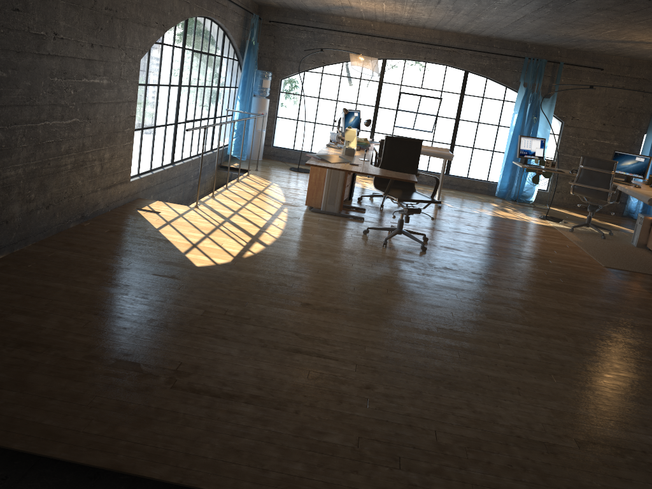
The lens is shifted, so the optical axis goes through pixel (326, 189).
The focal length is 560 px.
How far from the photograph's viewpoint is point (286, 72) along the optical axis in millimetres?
9446

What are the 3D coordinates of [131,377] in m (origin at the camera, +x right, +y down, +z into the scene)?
(-0.88, 0.85, 2.54)

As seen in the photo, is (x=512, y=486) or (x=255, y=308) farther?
(x=255, y=308)

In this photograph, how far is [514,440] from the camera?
2.50 m

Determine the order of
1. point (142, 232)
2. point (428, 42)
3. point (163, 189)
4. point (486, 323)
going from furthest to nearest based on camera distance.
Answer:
point (428, 42) > point (163, 189) > point (142, 232) > point (486, 323)

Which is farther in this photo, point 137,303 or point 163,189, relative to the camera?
point 163,189

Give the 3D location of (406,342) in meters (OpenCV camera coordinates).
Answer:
(0.48, 0.90, 3.34)

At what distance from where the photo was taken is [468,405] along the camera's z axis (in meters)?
2.74

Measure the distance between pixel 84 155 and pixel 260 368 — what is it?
2.65 meters

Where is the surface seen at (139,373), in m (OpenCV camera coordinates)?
(-0.86, 0.84, 2.59)

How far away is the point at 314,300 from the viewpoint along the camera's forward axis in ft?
12.4

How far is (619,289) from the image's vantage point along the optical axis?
5102mm

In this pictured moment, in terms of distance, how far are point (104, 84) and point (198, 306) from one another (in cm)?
229

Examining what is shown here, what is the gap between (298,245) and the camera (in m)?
4.95

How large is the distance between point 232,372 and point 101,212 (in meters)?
2.82

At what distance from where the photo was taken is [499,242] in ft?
20.4

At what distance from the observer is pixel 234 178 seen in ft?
27.5

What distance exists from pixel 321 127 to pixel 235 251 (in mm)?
19253

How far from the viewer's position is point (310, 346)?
3106mm

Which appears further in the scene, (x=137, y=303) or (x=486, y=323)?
(x=486, y=323)

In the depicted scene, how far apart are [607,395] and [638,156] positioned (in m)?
5.22

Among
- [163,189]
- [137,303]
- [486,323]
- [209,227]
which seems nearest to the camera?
[137,303]

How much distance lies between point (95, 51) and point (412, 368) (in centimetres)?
337
